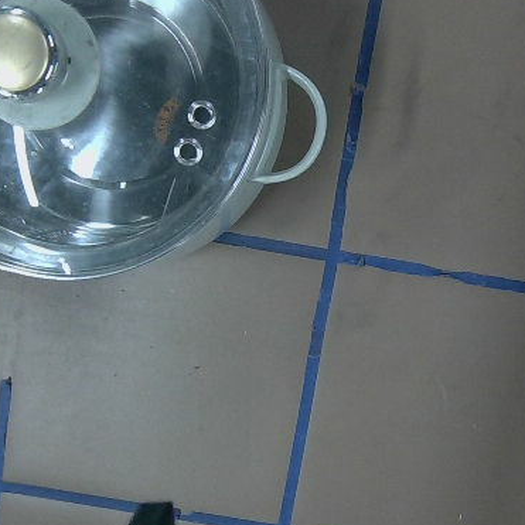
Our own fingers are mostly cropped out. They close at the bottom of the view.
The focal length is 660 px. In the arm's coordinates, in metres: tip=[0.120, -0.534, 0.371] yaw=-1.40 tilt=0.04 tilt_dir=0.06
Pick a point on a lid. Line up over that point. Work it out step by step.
Lid: at (70, 84)
Spot straight below the gripper: (337, 315)
Gap right in the image ≈ -0.138 m
Gap up in the image ≈ 0.146 m
Image right, in the arm's axes = (cos(yaw), sin(yaw)) = (cos(-1.40), sin(-1.40)) = (0.170, -0.985)
Image up, in the arm's axes = (-sin(yaw), cos(yaw)) = (0.985, 0.170)
Move = gap right * image right + gap up * image up = -0.138 * (0.170, -0.985) + 0.146 * (0.985, 0.170) = (0.120, 0.161) m
Target = tip + move = (0.120, -0.534) + (0.120, 0.161) = (0.240, -0.373) m
Distance to move = sqrt(0.120^2 + 0.161^2) = 0.201 m
Lined up to begin with (within 0.02 m)? 0.201 >= 0.02, so no
